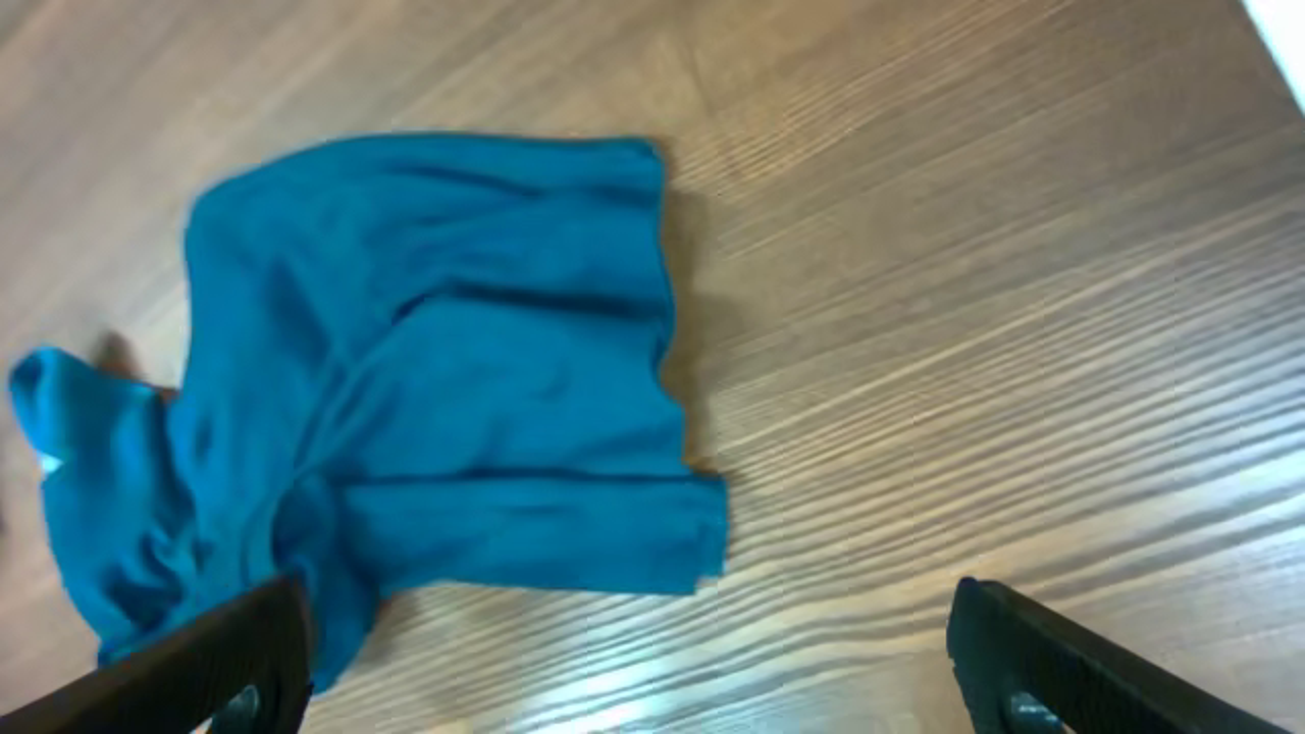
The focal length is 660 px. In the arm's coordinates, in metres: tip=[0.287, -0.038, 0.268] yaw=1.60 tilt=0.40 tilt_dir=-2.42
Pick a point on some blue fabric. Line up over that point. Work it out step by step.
Blue fabric: pixel (419, 431)
Spot straight below the gripper: (781, 368)
Error right in the picture ≈ -0.220 m
Error up in the picture ≈ -0.046 m
Picture right, in the arm's axes = (cos(yaw), sin(yaw)) = (cos(1.60), sin(1.60)) = (-0.029, 1.000)
Picture up, in the arm's axes = (-sin(yaw), cos(yaw)) = (-1.000, -0.029)
Move = error right × picture right + error up × picture up = -0.220 × (-0.029, 1.000) + (-0.046) × (-1.000, -0.029) = (0.052, -0.219) m
New position = tip + move = (0.287, -0.038) + (0.052, -0.219) = (0.339, -0.257) m
Length of the move = √(0.052² + (-0.219)²) = 0.225 m
Lined up already (within 0.02 m)? 0.225 ≥ 0.02, so no
